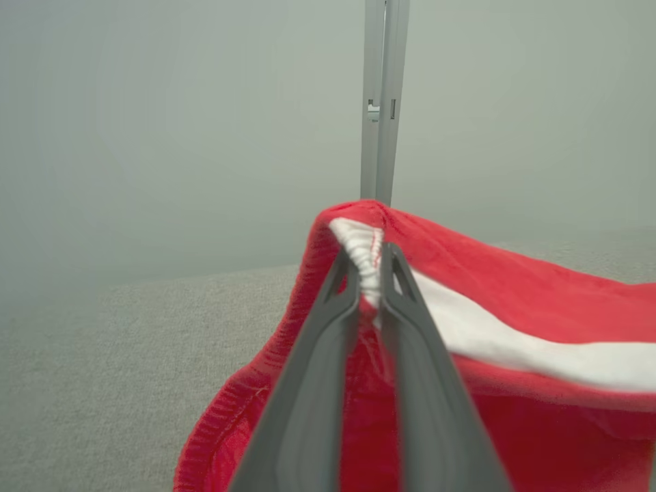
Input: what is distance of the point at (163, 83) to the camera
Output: about 51.5 centimeters
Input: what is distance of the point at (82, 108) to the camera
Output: about 51.9 centimeters
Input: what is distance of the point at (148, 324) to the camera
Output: about 30.4 centimeters
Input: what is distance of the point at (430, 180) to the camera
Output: about 67.0 centimeters
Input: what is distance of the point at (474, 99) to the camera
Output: about 59.7 centimeters
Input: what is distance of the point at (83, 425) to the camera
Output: about 22.3 centimeters
